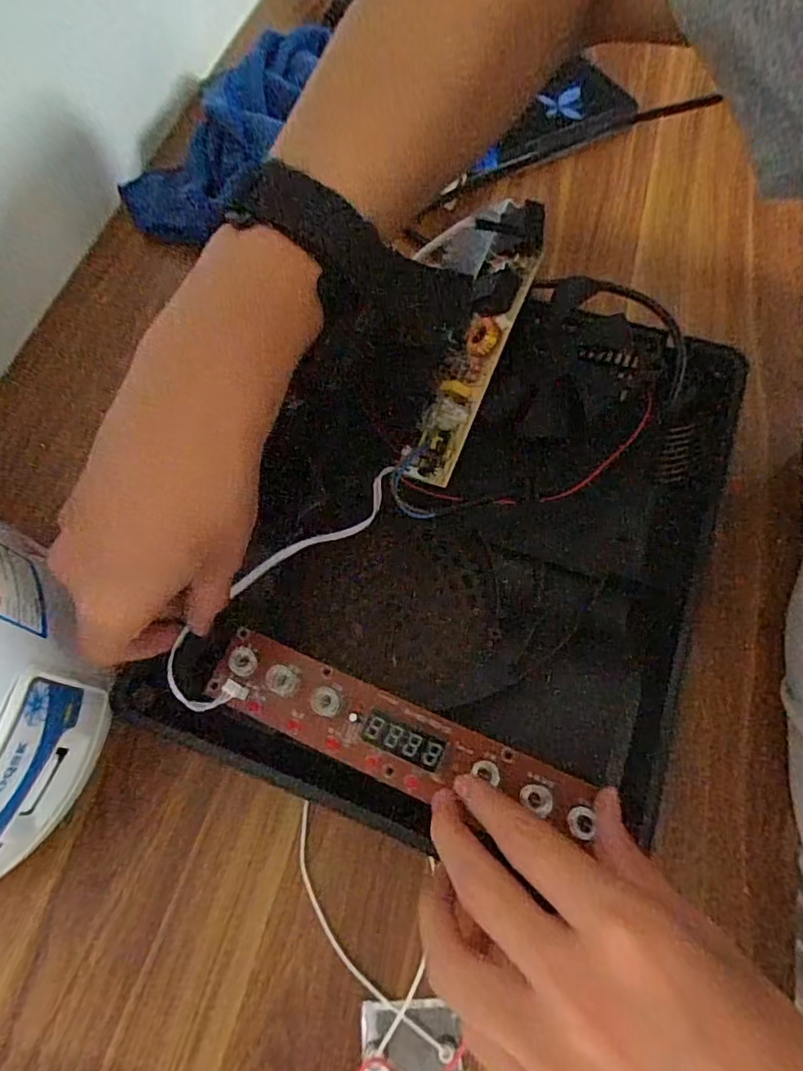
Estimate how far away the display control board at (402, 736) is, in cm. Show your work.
Endpoints: (219, 662), (595, 832)
True size ~ 20.3 cm
Apparent size = sqrt((595 - 219)**2 + (832 - 662)**2) = 413 px
Focal length ~ 570 px
Distance = focal length * true size / apparent size = 570 * 20.3 / 413 = 28.0 cm
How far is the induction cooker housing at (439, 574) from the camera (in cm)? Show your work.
Endpoints: (606, 283), (362, 822)
True size ~ 36.2 cm
Apparent size = sqrt((606 - 362)**2 + (822 - 283)**2) = 592 px
Distance = focal length * true size / apparent size = 570 * 36.2 / 592 = 34.9 cm
